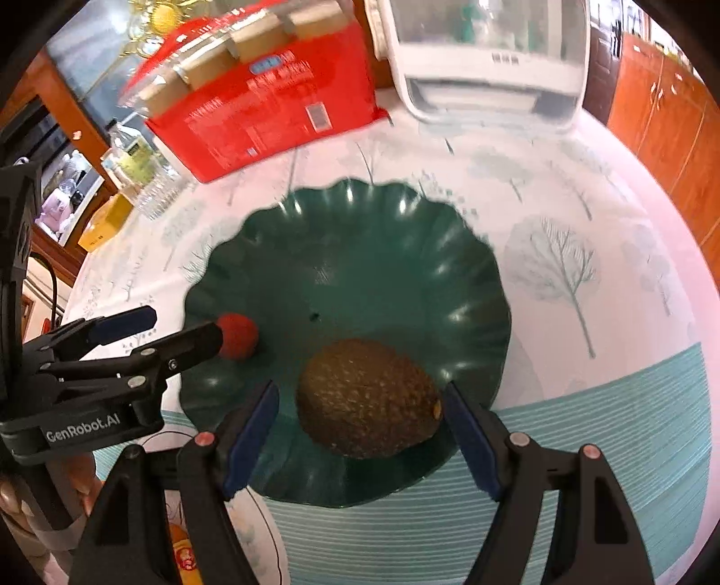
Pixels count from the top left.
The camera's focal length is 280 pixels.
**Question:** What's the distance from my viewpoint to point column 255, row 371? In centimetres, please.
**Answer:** 18.2

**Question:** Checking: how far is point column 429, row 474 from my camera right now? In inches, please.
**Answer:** 4.5

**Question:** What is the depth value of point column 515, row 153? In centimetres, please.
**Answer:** 23.5

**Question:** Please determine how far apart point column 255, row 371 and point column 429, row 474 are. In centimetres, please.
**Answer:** 13.3

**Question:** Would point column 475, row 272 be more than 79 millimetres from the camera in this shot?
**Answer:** Yes

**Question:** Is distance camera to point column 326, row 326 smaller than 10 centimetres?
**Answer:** No

